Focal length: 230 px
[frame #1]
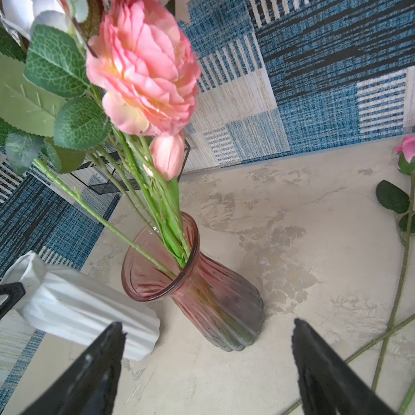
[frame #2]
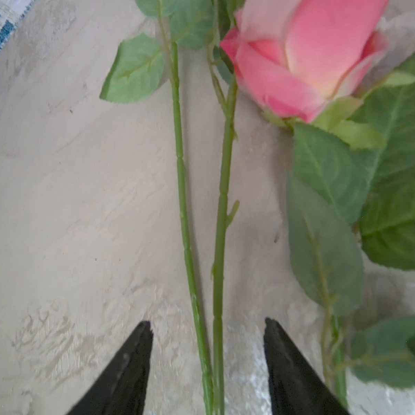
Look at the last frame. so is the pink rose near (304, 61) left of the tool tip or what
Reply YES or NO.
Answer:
NO
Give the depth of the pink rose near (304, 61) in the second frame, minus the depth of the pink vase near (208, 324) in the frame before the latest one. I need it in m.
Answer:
-0.20 meters
